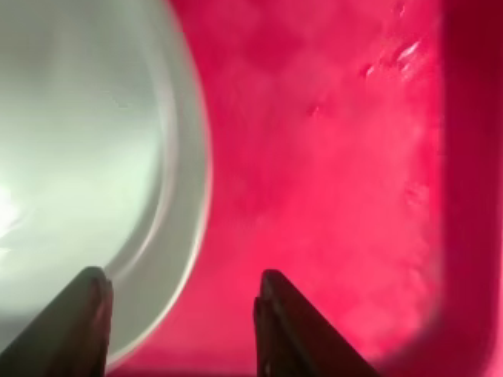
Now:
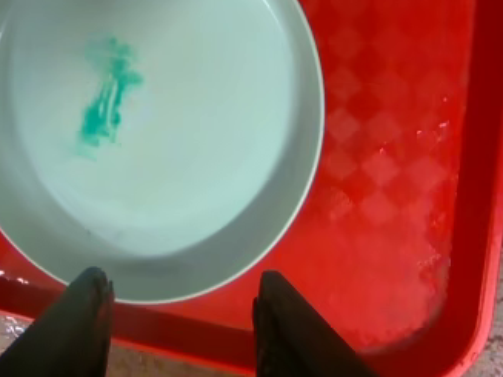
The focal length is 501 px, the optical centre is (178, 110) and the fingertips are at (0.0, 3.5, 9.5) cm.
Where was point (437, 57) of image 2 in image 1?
out of view
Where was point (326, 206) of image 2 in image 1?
[244, 211]
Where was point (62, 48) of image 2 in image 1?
out of view
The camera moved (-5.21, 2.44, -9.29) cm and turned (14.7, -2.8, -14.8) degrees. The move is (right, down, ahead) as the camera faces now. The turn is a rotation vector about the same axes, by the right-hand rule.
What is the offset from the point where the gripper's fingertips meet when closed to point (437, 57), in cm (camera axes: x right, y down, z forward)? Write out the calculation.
Match in image 1: out of view, so can't triangulate
Estimated depth: about 20.2 cm
Right of the camera = (x - centre x) * depth / focal length = (437 - 178) * 20.2 / 501 = 10.4 cm
Down from the camera = (y - centre y) * depth / focal length = (57 - 110) * 20.2 / 501 = -2.1 cm
Offset = (right, down, depth) - fingertips = (10.4, -2.1, 20.2) - (0.0, 3.5, 9.5) = (10.4, -5.6, 10.7) cm
Between the fingers? no
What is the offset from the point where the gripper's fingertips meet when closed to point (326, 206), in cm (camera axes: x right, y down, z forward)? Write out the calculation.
Match in image 1: (244, 211)
Lens distortion: small
Corrected for the turn = (244, 211) rotated by (-14.7, 2.8, 14.8) degrees = (228, 374)
Disparity in y = 374 - 206 = 168 px
Pixels from centre = 374 - 110 = 264 px
Depth = (focal length * move down - pixels from centre * move ahead) / disparity = (501 * 2.44 - 264 * (-9.29)) / 168 = (1222.44 - (-2452.56)) / 168 = 3675 / 168 = 21.9 cm
Right of the camera = (x - centre x) * depth / focal length = (326 - 178) * 21.9 / 501 = 6.5 cm
Down from the camera = (y - centre y) * depth / focal length = (206 - 110) * 21.9 / 501 = 4.2 cm
Offset = (right, down, depth) - fingertips = (6.5, 4.2, 21.9) - (0.0, 3.5, 9.5) = (6.5, 0.7, 12.4) cm
Between the fingers? no
